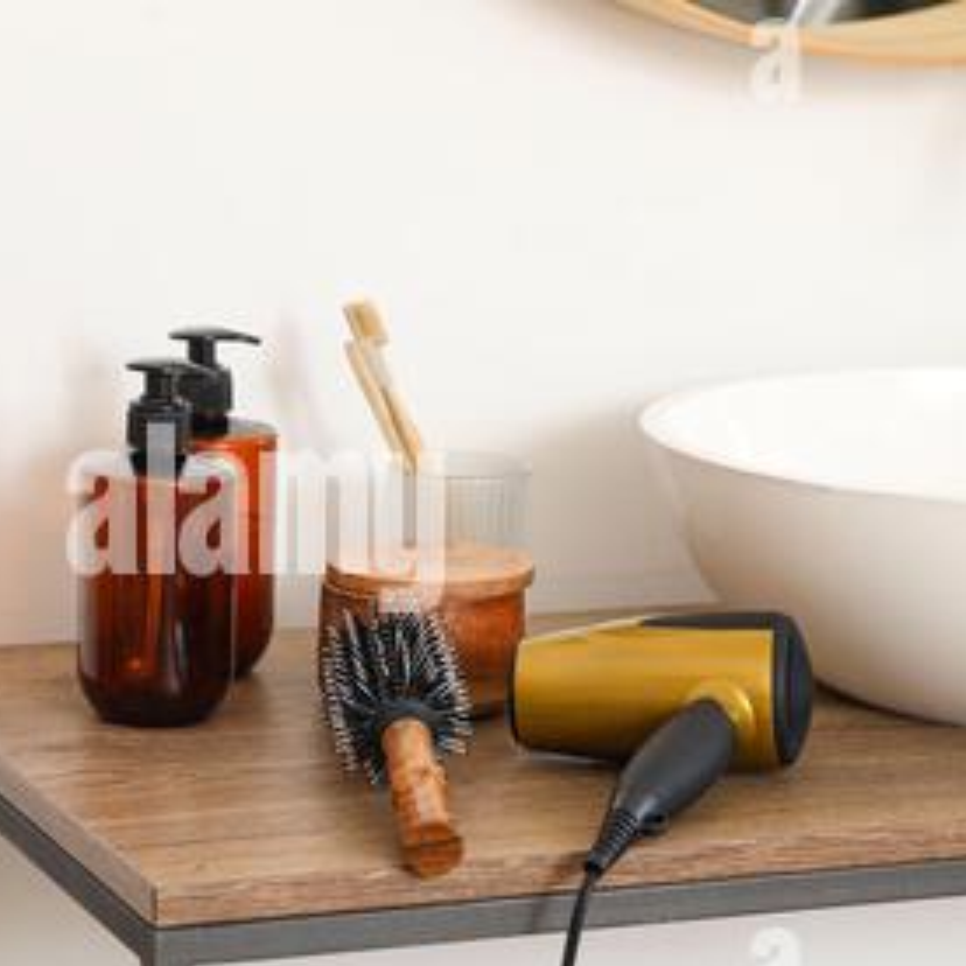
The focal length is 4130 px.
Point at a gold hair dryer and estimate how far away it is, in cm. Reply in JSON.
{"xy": [666, 684], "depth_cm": 205.3}
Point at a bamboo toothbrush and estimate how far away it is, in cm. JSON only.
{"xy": [383, 376], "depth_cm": 224.8}
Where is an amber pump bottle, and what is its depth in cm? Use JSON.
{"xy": [155, 568], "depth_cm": 208.0}
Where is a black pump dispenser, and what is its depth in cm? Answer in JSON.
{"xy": [211, 376], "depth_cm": 217.6}
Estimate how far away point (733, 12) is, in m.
2.365
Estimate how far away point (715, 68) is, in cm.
241.3
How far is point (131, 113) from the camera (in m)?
2.269
